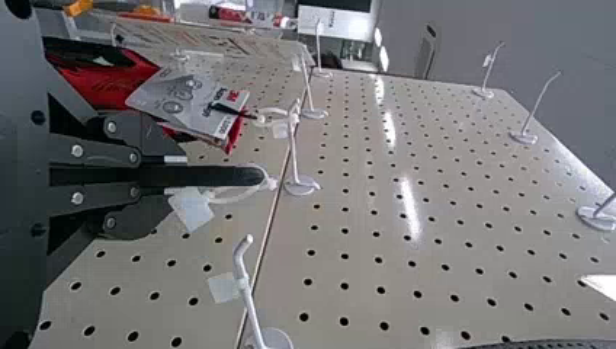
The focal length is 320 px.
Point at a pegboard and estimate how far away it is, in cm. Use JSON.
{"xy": [433, 255], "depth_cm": 27.8}
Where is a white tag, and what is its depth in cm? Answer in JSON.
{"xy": [223, 285], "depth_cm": 16.0}
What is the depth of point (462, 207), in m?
0.332
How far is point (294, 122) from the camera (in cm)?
28.7
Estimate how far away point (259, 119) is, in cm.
28.9
